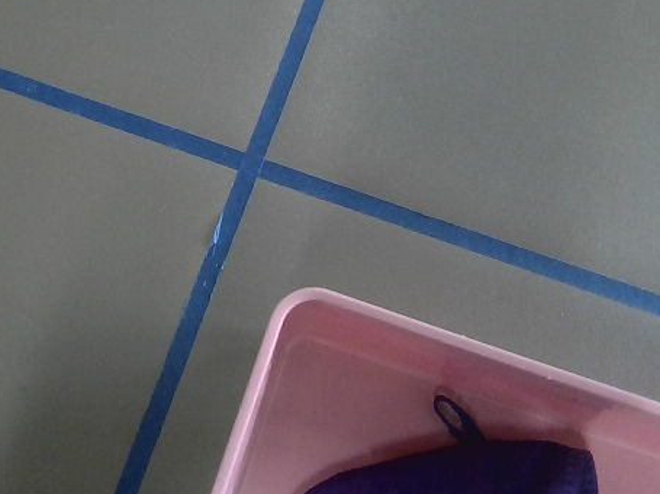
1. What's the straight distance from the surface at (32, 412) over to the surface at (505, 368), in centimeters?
21 cm
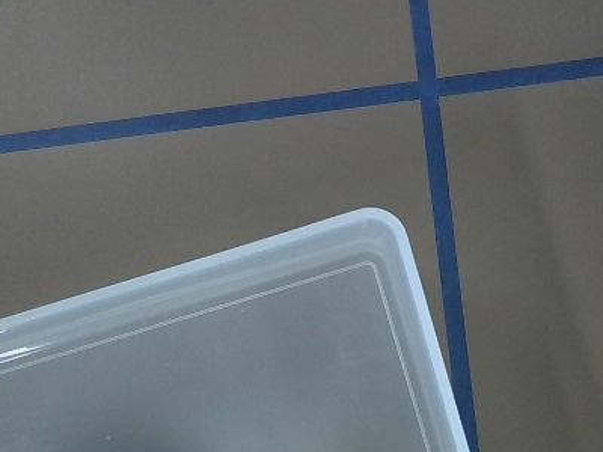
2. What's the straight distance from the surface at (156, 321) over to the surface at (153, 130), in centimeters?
10 cm
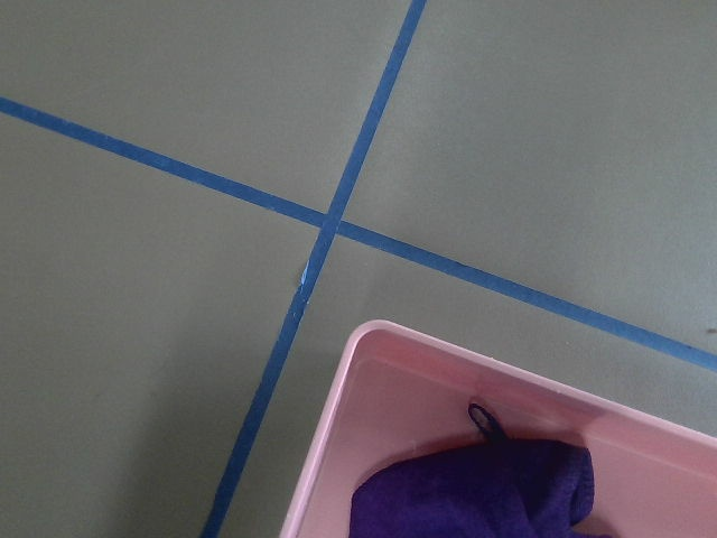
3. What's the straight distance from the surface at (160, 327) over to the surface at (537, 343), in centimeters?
24 cm
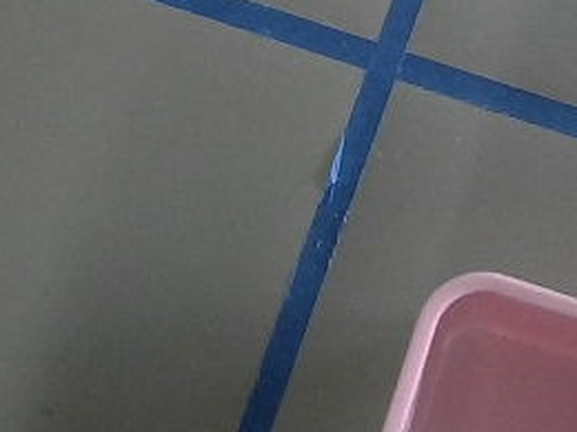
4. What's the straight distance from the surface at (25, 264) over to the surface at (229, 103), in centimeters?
8 cm
